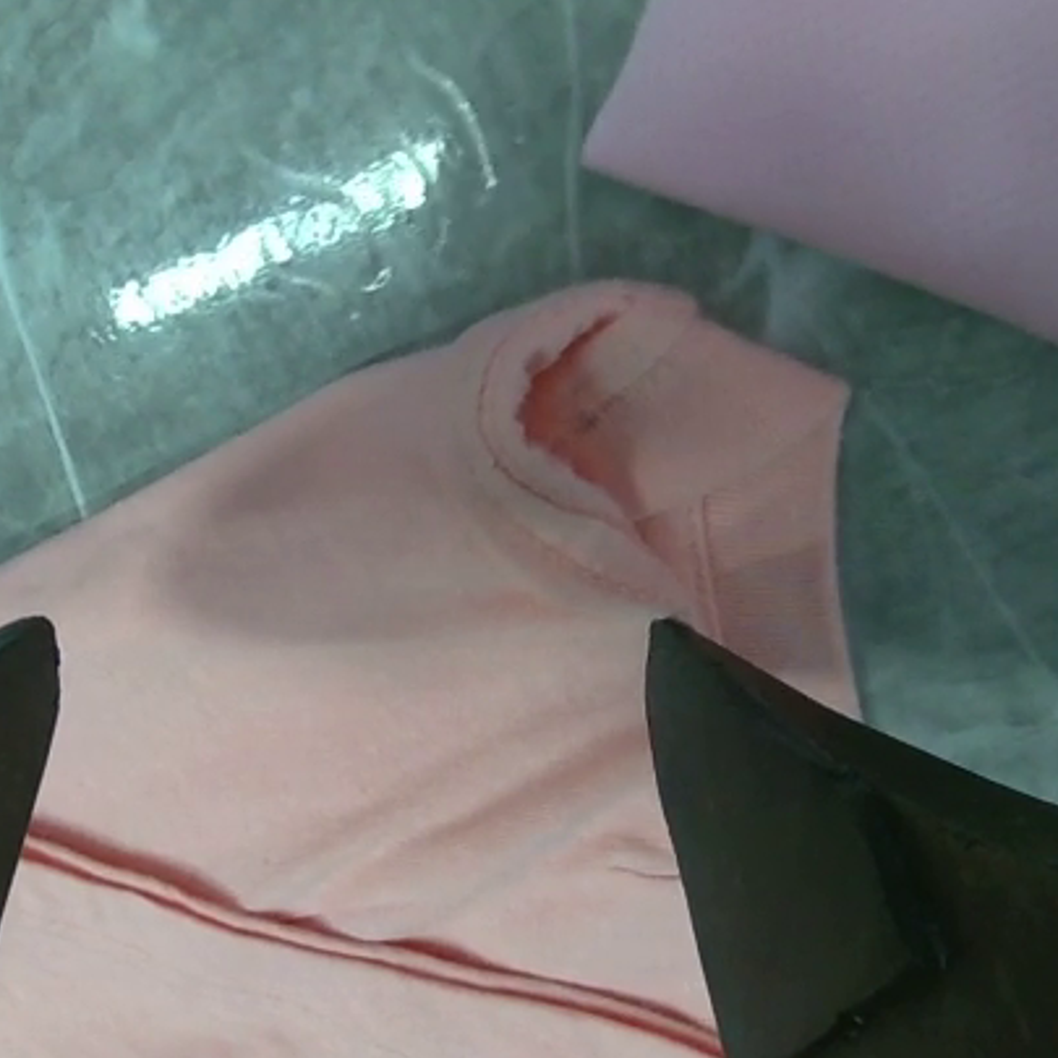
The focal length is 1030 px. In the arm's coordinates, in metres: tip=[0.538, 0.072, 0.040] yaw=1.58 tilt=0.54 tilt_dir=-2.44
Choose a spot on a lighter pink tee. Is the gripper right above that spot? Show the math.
Lighter pink tee: at (348, 892)
Spot straight below the gripper: (389, 586)
Offset right in the picture ≈ -0.008 m
Offset up in the picture ≈ -0.068 m
Picture right, in the arm's axes = (cos(yaw), sin(yaw)) = (cos(1.58), sin(1.58)) = (-0.009, 1.000)
Picture up, in the arm's axes = (-sin(yaw), cos(yaw)) = (-1.000, -0.009)
Move = offset right × picture right + offset up × picture up = -0.008 × (-0.009, 1.000) + (-0.068) × (-1.000, -0.009) = (0.068, -0.007) m
Target = tip + move = (0.538, 0.072) + (0.068, -0.007) = (0.606, 0.065) m
Length of the move = √(0.068² + (-0.007)²) = 0.068 m
Lined up (within 0.02 m)? 0.068 ≥ 0.02, so no
